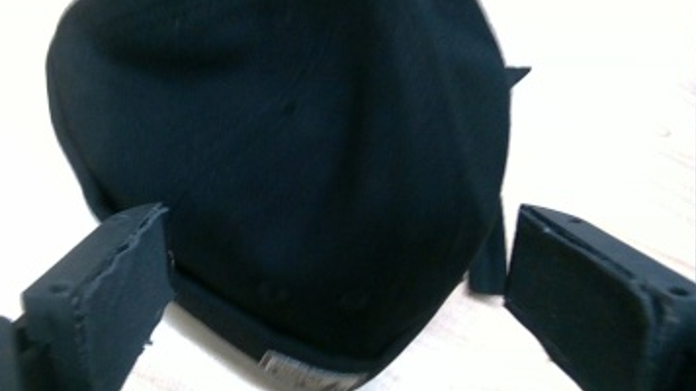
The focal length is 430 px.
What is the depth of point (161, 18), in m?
0.128
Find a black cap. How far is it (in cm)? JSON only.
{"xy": [278, 92], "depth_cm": 12.2}
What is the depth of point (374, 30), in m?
0.106
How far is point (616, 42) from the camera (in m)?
0.305
